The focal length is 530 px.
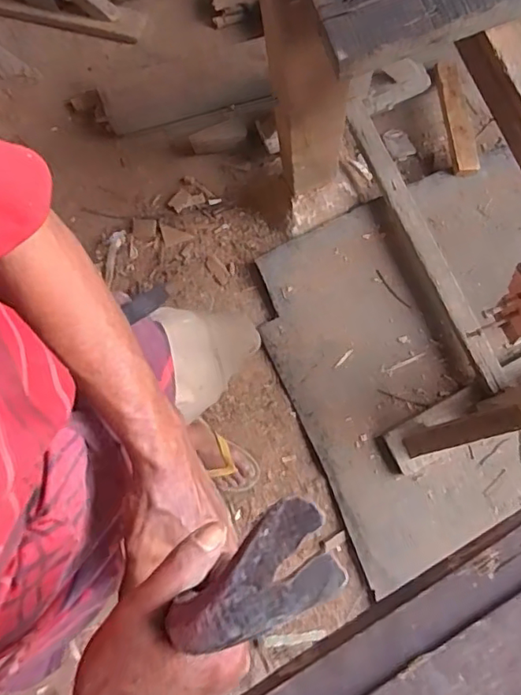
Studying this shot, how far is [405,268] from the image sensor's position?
125.3cm

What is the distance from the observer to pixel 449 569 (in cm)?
50.9

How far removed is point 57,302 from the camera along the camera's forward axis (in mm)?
401

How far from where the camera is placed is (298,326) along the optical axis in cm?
128.8

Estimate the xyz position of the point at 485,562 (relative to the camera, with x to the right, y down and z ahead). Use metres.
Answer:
(0.205, 0.187, 0.494)

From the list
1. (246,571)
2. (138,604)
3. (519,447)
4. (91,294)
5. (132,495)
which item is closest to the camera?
(246,571)

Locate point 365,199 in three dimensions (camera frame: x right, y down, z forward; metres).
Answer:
(0.268, -0.381, 1.288)

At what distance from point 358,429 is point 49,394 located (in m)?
0.965

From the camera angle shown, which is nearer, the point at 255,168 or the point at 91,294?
the point at 91,294

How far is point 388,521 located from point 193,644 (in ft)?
3.384

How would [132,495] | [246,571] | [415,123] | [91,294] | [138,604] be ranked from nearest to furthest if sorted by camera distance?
[246,571] → [138,604] → [91,294] → [132,495] → [415,123]

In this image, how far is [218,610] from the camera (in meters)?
0.279

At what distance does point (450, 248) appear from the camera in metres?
1.274

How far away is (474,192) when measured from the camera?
125.3 cm

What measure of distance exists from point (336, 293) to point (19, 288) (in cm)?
96.1

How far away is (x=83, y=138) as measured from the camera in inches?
56.64

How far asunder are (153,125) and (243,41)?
334mm

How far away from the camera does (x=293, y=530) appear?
0.274 m

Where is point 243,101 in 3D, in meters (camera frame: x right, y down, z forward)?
(-0.046, -0.675, 1.382)

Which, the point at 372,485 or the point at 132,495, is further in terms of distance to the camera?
the point at 372,485

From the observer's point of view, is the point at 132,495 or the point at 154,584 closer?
the point at 154,584

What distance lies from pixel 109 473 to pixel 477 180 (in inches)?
44.57

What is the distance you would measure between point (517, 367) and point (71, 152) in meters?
1.255
